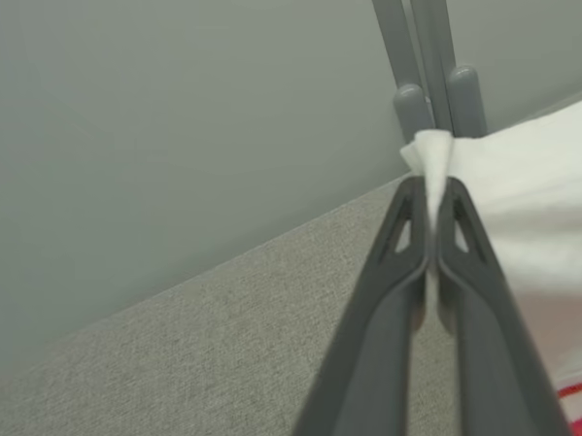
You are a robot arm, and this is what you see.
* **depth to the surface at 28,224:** 58.2 centimetres
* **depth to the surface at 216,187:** 59.3 centimetres
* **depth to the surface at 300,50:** 49.2 centimetres
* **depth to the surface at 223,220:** 63.1 centimetres
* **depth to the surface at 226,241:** 65.3 centimetres
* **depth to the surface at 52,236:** 59.8 centimetres
